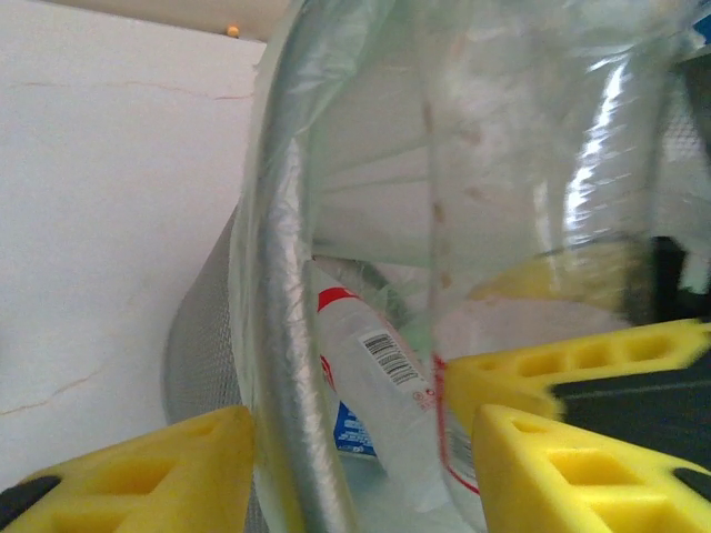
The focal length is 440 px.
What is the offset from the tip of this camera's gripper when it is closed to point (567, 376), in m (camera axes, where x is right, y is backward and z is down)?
(0.045, -0.002, -0.010)

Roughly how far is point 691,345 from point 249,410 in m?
0.093

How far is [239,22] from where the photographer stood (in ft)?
1.392

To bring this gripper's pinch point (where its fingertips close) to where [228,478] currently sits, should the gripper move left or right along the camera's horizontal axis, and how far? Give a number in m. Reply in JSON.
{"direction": "left", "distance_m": 0.024}

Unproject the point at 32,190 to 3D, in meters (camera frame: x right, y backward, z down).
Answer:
(-0.215, -0.287, -0.050)

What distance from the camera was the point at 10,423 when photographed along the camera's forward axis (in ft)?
0.815

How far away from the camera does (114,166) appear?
1.050ft

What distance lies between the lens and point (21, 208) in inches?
11.07

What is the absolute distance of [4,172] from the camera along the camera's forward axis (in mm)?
282

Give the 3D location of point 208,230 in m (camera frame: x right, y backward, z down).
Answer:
(-0.117, -0.344, -0.028)

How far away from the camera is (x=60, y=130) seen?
1.008ft

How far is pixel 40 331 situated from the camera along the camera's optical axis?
268 millimetres

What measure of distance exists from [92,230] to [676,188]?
1.152 ft

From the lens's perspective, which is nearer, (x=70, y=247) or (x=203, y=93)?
(x=70, y=247)

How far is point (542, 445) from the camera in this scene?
0.071 m

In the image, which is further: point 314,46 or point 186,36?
point 186,36

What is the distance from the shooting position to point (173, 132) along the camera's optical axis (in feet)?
1.157

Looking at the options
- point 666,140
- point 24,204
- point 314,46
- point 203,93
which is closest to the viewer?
point 314,46

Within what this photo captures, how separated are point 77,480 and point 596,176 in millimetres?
242

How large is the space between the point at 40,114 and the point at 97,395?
7.83 inches

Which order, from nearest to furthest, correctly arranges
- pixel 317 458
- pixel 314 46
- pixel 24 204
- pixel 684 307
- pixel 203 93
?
pixel 317 458 < pixel 314 46 < pixel 684 307 < pixel 24 204 < pixel 203 93

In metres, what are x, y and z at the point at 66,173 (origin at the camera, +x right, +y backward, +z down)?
(-0.202, -0.301, -0.064)

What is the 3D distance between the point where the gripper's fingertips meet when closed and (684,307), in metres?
0.126

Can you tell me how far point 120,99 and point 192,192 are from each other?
0.090m

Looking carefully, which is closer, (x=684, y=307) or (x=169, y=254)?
(x=684, y=307)

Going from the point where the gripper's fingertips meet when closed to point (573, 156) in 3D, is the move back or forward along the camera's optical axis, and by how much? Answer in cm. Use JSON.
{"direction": "forward", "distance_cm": 12.8}

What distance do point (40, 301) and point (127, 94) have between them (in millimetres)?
172
